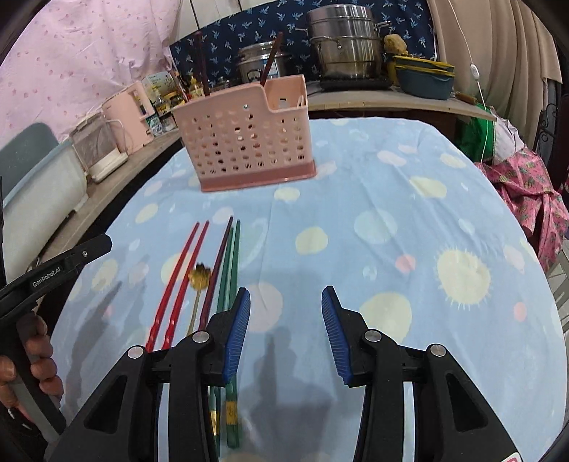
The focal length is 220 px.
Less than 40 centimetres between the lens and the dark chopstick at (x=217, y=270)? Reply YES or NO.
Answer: YES.
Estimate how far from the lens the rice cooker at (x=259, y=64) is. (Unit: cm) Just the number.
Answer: 73.4
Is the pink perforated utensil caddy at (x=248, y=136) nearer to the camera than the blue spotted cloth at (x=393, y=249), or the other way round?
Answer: blue spotted cloth
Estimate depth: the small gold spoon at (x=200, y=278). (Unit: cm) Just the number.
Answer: 21.0
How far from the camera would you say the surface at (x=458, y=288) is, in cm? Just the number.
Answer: 14.9
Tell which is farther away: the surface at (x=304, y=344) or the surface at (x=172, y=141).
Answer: surface at (x=172, y=141)
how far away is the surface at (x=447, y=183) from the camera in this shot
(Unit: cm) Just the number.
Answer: 24.8
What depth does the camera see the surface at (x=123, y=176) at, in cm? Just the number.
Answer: 44.5
